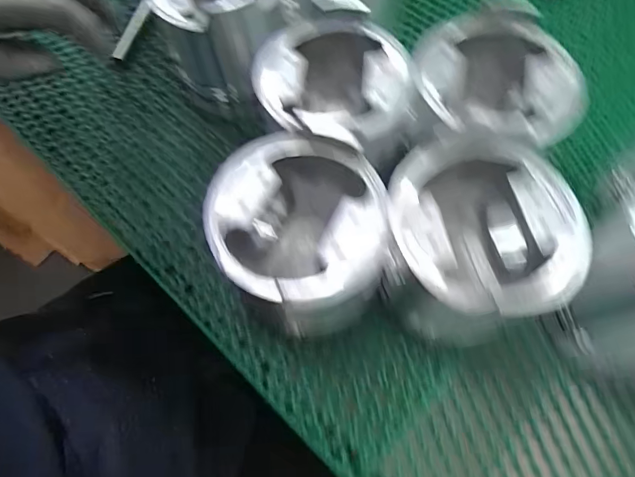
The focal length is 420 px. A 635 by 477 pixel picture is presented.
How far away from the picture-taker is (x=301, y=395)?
0.283 metres

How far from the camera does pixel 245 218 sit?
0.234 m

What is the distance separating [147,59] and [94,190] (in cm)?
14.8

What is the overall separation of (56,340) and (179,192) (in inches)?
7.14

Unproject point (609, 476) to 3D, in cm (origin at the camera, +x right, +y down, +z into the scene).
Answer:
(18.5, 15.0, 26.5)

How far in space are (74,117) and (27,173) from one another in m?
0.696

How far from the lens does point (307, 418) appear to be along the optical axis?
0.912ft

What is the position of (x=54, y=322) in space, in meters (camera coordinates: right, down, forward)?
(-0.250, 0.079, 0.398)

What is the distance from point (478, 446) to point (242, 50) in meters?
0.315

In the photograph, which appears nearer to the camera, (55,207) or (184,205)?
(184,205)

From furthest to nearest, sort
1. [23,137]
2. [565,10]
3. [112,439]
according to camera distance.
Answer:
1. [565,10]
2. [23,137]
3. [112,439]

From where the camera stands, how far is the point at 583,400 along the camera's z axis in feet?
0.914

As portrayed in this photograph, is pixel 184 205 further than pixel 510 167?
Yes

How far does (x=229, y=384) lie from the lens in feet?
1.692

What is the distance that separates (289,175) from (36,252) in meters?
0.985

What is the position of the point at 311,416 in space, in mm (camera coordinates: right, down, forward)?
(-4, 118, 278)

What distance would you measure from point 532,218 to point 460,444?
0.149 metres

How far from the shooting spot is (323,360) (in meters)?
0.291

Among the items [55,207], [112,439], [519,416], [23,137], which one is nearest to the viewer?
[519,416]

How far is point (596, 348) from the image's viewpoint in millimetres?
272

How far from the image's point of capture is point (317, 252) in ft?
0.724

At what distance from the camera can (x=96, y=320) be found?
1.365 feet

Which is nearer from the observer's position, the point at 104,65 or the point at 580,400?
the point at 580,400
